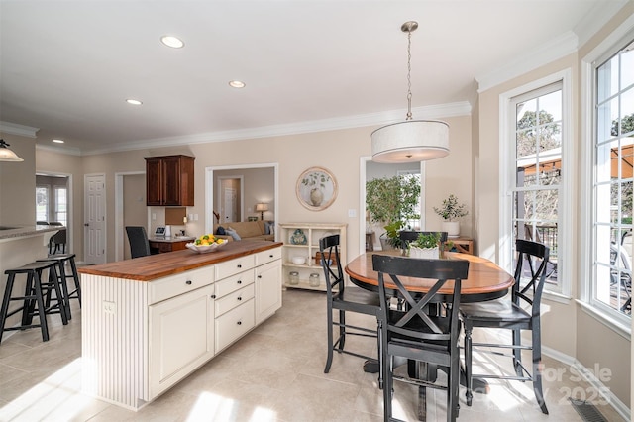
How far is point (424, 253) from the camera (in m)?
2.17
